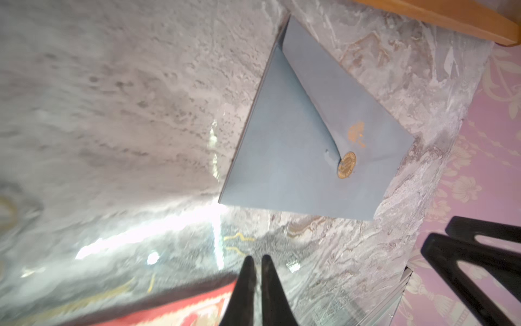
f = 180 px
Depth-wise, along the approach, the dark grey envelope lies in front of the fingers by 7.2cm.
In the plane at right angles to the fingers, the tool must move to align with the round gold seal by 8.3cm to the right and 0.6cm up.
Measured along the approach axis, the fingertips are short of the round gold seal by 8.9cm.
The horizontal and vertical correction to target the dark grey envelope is 4.4cm to the right and 5.3cm up.
